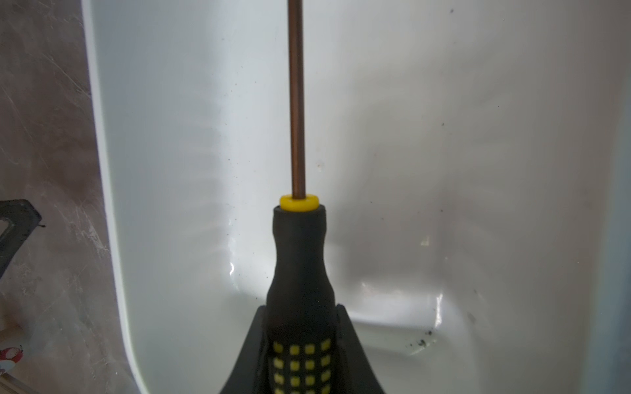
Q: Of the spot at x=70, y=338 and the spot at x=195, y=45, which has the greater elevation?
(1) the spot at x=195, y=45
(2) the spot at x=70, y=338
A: 1
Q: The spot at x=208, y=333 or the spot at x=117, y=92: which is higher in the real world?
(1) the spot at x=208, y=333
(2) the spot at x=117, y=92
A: 2
